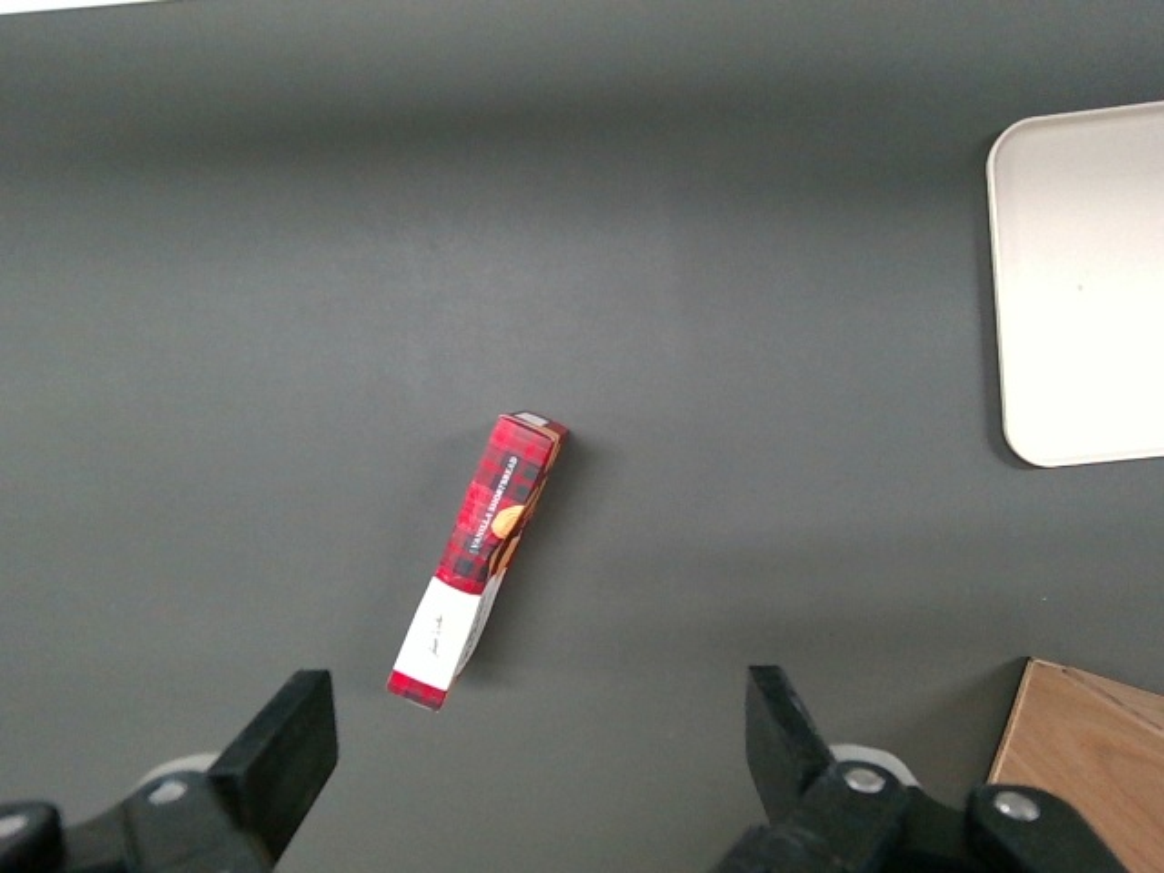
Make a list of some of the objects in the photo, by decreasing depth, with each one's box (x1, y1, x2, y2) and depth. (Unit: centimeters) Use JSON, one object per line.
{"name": "white plastic tray", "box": [988, 102, 1164, 467], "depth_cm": 53.4}
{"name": "brown wooden block", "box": [989, 660, 1164, 873], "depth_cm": 48.2}
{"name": "red and white box", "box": [387, 411, 567, 711], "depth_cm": 47.7}

